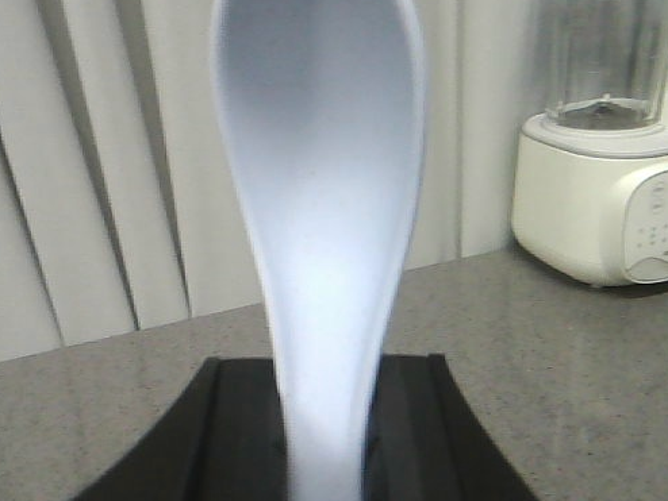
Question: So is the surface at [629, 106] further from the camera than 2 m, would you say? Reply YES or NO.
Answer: NO

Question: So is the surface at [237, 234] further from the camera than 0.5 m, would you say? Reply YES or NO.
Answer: YES

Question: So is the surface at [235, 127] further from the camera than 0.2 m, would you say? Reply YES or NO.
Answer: NO

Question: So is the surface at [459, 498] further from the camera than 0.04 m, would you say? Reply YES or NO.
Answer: YES

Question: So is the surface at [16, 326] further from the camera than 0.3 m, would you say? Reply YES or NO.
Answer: YES

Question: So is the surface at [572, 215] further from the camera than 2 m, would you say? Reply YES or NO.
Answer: NO

